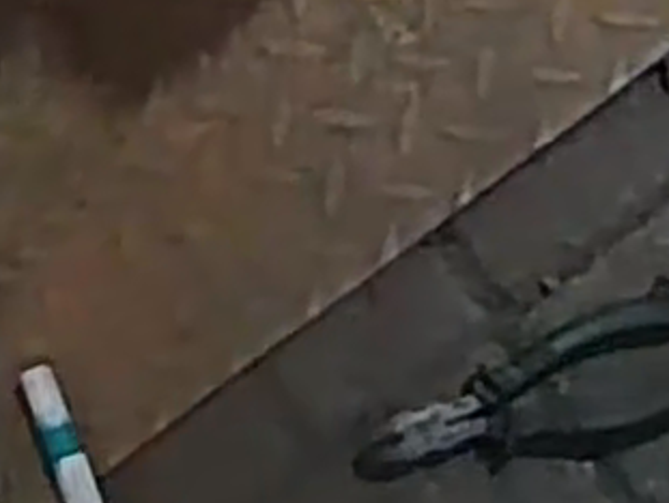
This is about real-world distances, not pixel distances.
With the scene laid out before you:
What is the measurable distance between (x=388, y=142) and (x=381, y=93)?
0.02 m

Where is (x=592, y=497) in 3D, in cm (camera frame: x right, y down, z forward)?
(11.7, 11.2, 71.0)

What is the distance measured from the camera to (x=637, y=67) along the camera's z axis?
0.73m

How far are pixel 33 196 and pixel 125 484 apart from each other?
0.14 meters

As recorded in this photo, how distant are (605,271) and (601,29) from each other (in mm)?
113

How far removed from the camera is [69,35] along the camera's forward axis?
2.510 ft

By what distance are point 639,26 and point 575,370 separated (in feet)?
0.53

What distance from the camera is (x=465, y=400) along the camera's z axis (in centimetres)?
70.8

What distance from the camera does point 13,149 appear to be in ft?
2.50

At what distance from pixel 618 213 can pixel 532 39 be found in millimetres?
91

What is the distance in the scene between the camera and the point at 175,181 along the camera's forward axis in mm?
746

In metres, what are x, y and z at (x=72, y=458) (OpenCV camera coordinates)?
(-0.119, 0.094, 0.735)

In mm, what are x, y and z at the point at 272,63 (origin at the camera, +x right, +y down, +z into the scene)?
(-29, -88, 745)

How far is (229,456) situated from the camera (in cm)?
73.8

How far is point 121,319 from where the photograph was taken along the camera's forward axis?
0.74 meters

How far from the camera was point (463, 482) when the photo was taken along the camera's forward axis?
2.336 ft

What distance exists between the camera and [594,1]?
72.8cm

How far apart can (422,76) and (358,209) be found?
0.07 m
